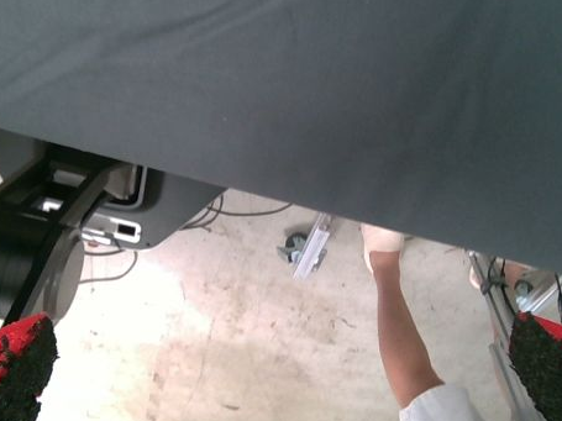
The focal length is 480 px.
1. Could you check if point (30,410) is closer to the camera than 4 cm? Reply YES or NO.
NO
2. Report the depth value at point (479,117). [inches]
about 8.9 in
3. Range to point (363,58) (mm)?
about 209 mm
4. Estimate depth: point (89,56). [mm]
about 206 mm
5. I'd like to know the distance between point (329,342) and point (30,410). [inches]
about 69.6 in
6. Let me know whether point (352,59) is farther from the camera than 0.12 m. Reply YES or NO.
YES
